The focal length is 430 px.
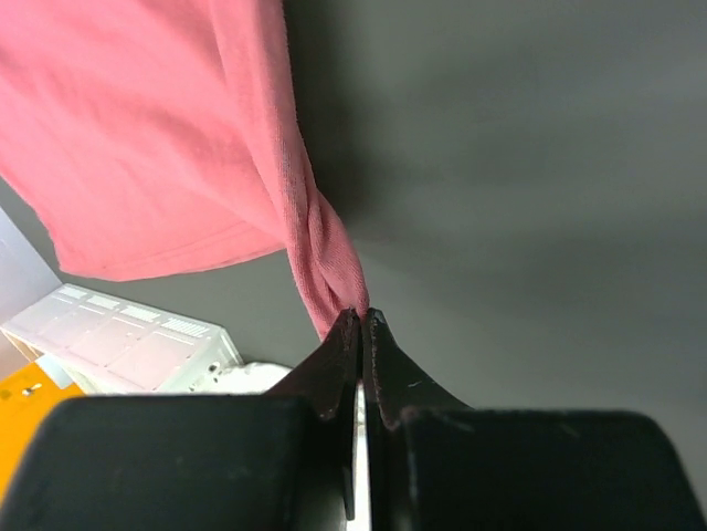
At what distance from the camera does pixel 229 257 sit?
30.1cm

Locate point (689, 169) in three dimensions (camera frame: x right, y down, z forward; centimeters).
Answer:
(10.4, -3.0, 13.4)

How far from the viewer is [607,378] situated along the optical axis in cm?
19.9

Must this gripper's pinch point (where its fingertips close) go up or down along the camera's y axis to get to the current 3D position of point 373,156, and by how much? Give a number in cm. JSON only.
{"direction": "up", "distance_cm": 6.8}

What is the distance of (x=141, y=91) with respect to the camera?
0.247 m

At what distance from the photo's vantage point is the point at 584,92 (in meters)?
0.137

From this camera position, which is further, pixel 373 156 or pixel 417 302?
pixel 417 302

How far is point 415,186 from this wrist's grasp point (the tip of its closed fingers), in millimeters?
73

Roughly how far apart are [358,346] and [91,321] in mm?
455

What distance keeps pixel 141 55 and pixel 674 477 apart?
27.5cm

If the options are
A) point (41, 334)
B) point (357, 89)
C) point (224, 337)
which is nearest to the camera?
point (357, 89)

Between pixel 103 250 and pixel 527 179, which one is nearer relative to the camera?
pixel 527 179

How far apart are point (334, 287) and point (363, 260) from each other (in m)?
0.078

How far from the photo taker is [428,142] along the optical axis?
175 mm

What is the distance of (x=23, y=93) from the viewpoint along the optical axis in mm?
307

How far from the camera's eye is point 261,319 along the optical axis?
339mm

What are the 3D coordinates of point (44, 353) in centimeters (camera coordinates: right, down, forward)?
(-32.1, 8.9, 43.6)

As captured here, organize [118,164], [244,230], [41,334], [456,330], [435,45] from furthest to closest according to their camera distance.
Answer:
[41,334]
[118,164]
[244,230]
[456,330]
[435,45]

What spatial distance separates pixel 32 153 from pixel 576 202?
0.428m

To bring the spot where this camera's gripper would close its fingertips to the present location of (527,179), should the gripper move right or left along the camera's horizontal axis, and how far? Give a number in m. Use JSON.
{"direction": "right", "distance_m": 0.063}

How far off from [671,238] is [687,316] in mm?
36

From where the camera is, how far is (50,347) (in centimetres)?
43.5

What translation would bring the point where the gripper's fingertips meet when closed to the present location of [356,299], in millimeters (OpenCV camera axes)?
(-2, -7, 6)

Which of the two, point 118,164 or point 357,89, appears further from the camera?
point 118,164

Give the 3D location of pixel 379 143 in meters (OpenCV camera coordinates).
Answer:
(0.009, -0.053, 0.188)

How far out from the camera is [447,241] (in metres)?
0.200

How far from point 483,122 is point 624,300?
0.091m
